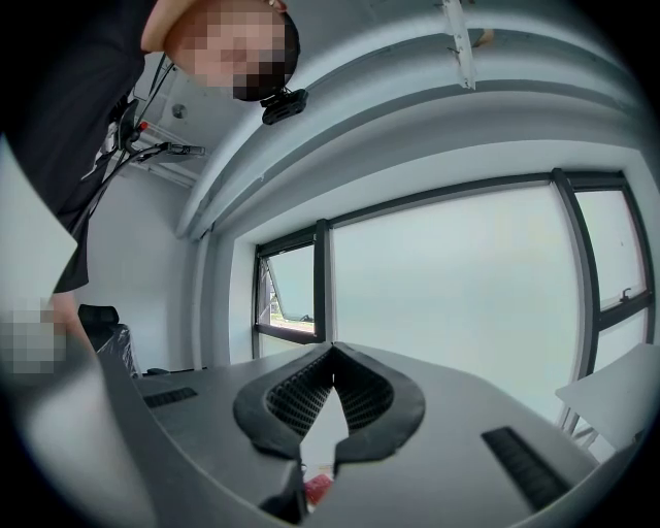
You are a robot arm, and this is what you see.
Input: how far away is the point at column 374, row 277 from the camera in this shot
Round it.
Output: 94 cm
Input: What's nearer the camera in this picture, the point at column 464, row 235 or the point at column 269, row 246?
Output: the point at column 464, row 235
Input: What's the depth of the point at column 336, row 215 in this frame? Round it.
Output: 106 cm
Input: How much distance separates the camera from the point at column 291, row 130? Round it.
Output: 60 cm
Input: From where this photo was taken, how far away is the point at column 402, row 191? Round it.
Output: 78 cm
Input: Report the depth value at the point at column 418, row 133. Round it.
Output: 54 cm
Input: What is the distance between the point at column 336, row 215 and the point at column 402, row 191, measured point to point? Round it.
Output: 46 cm
